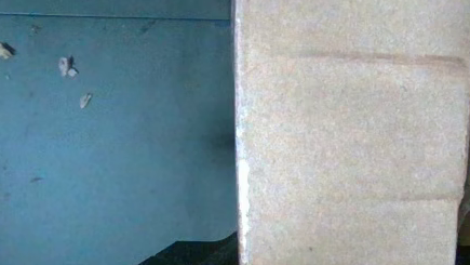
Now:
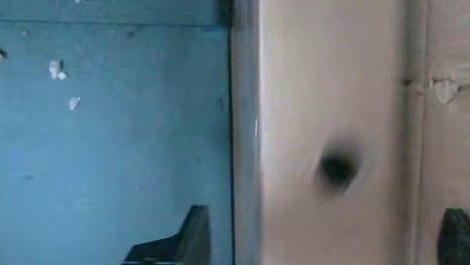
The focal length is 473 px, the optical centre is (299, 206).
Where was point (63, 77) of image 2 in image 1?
[73, 74]
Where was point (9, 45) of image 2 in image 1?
[17, 42]
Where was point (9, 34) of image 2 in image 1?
[17, 29]
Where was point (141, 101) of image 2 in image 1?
[153, 99]
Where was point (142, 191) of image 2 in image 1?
[154, 193]
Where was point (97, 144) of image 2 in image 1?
[108, 144]
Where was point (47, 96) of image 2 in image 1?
[56, 95]
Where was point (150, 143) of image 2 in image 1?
[163, 143]
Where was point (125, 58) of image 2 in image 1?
[137, 55]
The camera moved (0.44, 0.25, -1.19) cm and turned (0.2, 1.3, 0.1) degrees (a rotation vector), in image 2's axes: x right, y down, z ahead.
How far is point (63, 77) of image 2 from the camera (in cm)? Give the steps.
Same point in image 1: (73, 74)
Lens distortion: small
With the camera's turn undone = (73, 74) rotated by (-0.2, -1.3, -0.1) degrees = (60, 75)
Parallax in x = 60 - 63 = -3 px, too small to triangulate
Depth by eye ≈ 24.5 cm
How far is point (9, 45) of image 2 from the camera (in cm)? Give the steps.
Same point in image 1: (17, 42)
Lens distortion: small
With the camera's turn undone = (17, 42) rotated by (-0.2, -1.3, -0.1) degrees = (2, 42)
Parallax in x = 2 - 9 = -7 px, too small to triangulate
Depth by eye ≈ 23.5 cm
